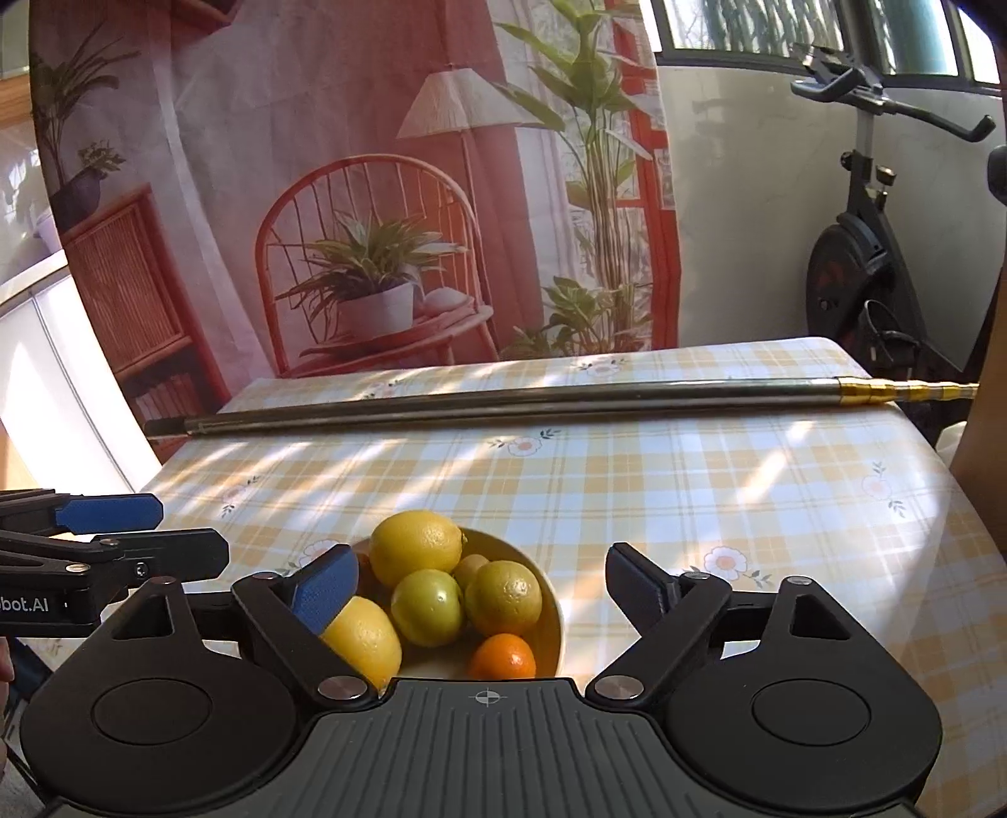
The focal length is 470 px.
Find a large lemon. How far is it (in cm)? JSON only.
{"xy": [410, 540], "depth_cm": 29.2}
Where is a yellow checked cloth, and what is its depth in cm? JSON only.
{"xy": [844, 498], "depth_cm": 29.1}
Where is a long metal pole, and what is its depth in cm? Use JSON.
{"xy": [760, 393], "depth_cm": 39.8}
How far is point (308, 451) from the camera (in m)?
0.509
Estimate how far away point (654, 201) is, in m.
0.898
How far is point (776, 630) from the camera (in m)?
0.065
